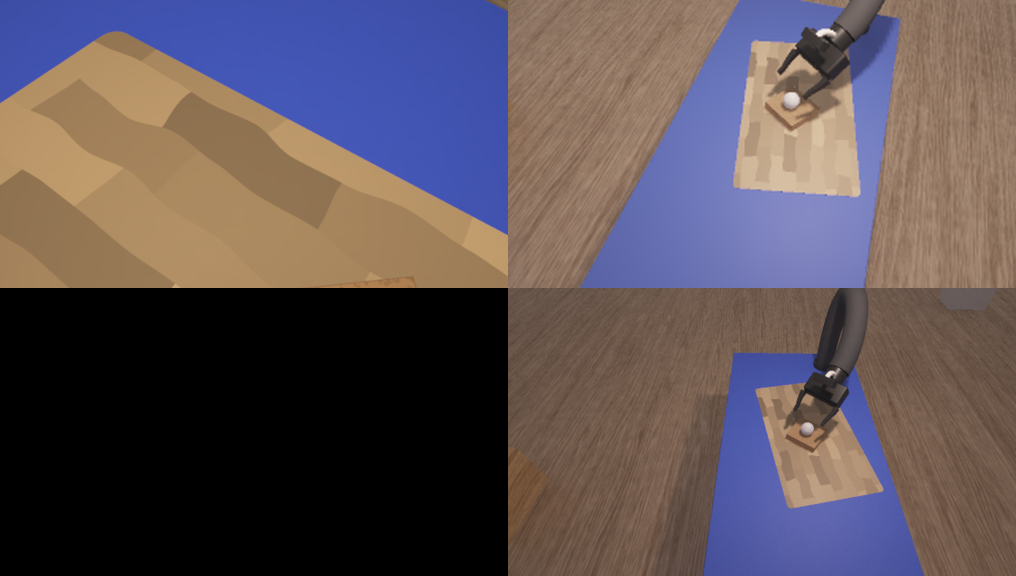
Prompt: Which one is more in the foreground, pixel [458, 239] or pixel [261, 90]?
Response: That would be pixel [458, 239].

Prompt: Is it pixel [258, 281] or pixel [311, 3] that's farther from the camera?
Response: Looks like pixel [311, 3].

Prompt: How far from the camera would you say pixel [41, 115] is?
Response: That's 29.9 cm.

Prompt: Please tell me the depth of pixel [22, 266] as seen from the camera.
Response: 23.5 cm from the camera.

Prompt: How far would I have to move to get from pixel [311, 3] to pixel [231, 65] in a straight line?
Response: I'd say 8.7 cm.

Prompt: I'd like the distance from the camera to pixel [231, 65].
Response: I'd estimate 32.2 cm.

Prompt: Give an estimate of the distance between pixel [258, 281] and pixel [41, 115].
Response: roughly 17.0 cm

